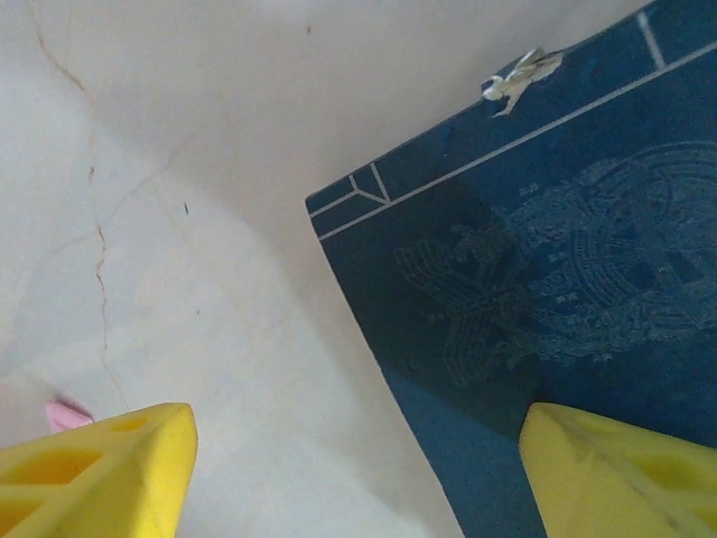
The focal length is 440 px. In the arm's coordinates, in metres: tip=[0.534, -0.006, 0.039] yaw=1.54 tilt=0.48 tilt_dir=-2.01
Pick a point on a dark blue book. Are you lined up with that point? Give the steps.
Dark blue book: pixel (538, 291)
Going straight down, the gripper lands at: (382, 400)
Gap right in the picture ≈ 0.031 m
Gap up in the picture ≈ 0.032 m
Picture right, in the arm's axes = (cos(yaw), sin(yaw)) = (cos(1.54), sin(1.54)) = (0.031, 1.000)
Picture up, in the arm's axes = (-sin(yaw), cos(yaw)) = (-1.000, 0.031)
Move = gap right * picture right + gap up * picture up = 0.031 * (0.031, 1.000) + 0.032 * (-1.000, 0.031) = (-0.031, 0.032) m
New position = tip + move = (0.534, -0.006) + (-0.031, 0.032) = (0.503, 0.026) m
Distance to move = sqrt((-0.031)^2 + 0.032^2) = 0.045 m
Lined up (within 0.02 m)? 0.045 >= 0.02, so no
